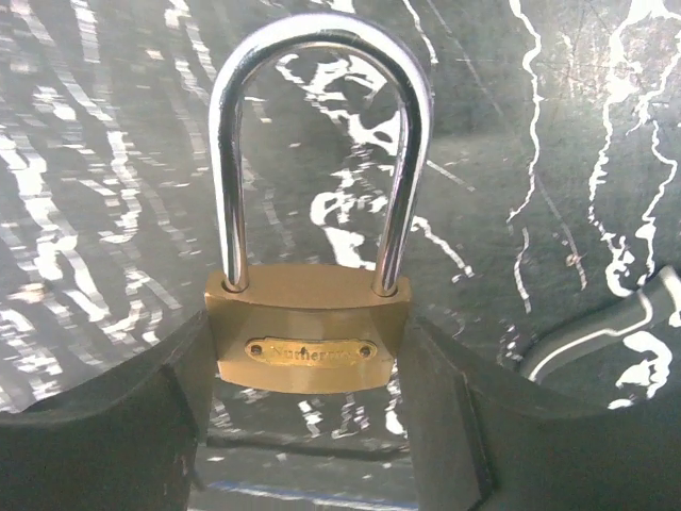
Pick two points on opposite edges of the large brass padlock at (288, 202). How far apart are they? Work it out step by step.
Actual size ≈ 4.7 cm
Opposite edges: (218, 201), (414, 205)
Size in the image = √((414 - 218)² + (205 - 201)²) = 196 px
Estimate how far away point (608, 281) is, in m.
0.227
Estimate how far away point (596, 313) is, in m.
0.238
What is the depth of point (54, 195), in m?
0.282
